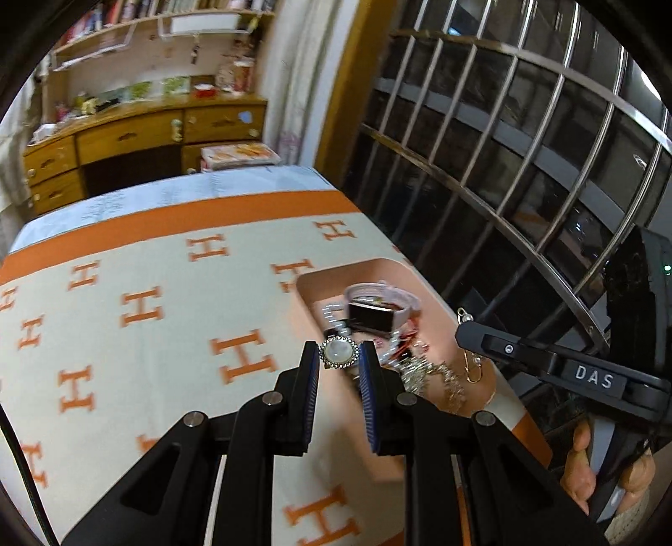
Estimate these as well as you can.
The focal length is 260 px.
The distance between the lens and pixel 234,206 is 351 millimetres.
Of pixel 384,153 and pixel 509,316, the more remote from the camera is pixel 384,153.
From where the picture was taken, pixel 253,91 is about 943 millimetres away.
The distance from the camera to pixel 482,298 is 535 millimetres.
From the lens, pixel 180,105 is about 669 millimetres away.
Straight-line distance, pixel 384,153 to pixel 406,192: 163 millimetres.
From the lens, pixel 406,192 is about 688 millimetres away.
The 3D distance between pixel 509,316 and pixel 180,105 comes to 1237 millimetres.
